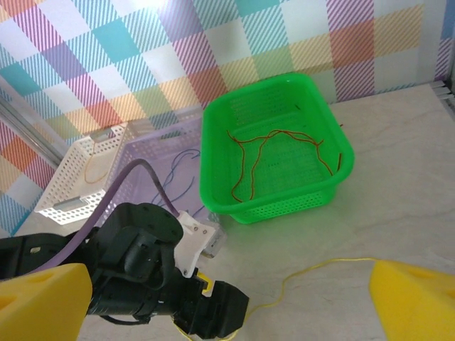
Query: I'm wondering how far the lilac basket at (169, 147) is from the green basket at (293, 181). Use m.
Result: Approximately 0.368 meters.
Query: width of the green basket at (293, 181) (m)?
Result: I'd put it at 0.264 meters.
